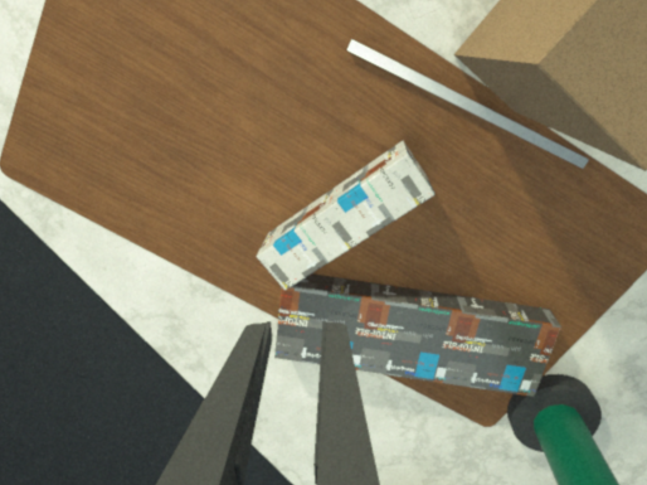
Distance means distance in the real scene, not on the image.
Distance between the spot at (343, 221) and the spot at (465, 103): 13.6 cm
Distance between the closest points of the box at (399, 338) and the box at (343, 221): 0.8 cm
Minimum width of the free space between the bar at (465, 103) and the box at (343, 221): 4.4 cm
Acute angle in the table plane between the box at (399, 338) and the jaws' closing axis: 8°
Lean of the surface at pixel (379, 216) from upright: 90°
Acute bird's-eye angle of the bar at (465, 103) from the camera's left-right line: 24°
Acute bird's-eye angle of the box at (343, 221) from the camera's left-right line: 37°
